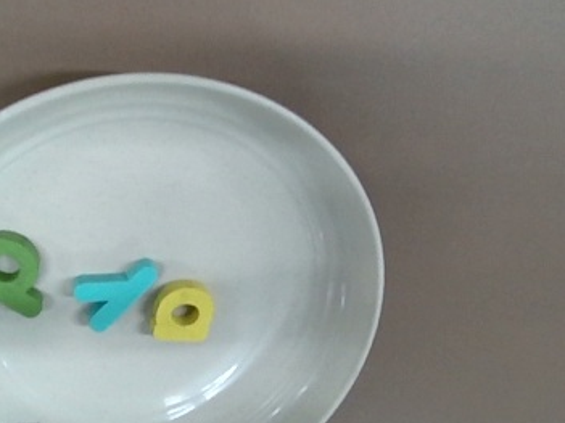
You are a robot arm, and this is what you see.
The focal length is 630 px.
<question>Could you figure out which of the beige plate at pixel (253, 182) and the spot at pixel (486, 253) is farther away?
A) the beige plate at pixel (253, 182)
B) the spot at pixel (486, 253)</question>
<answer>B)</answer>
<question>Depth of the spot at pixel (247, 386) from the viewer?
A) 172mm
B) 105mm
C) 461mm
D) 282mm</question>
<answer>D)</answer>
<question>Which is nearer in depth, the spot at pixel (403, 4) or the spot at pixel (494, 135)?
A) the spot at pixel (494, 135)
B) the spot at pixel (403, 4)</question>
<answer>B)</answer>
<question>Tell me the distance from the viewpoint to the spot at pixel (470, 197).
A) 176mm
B) 294mm</question>
<answer>B)</answer>
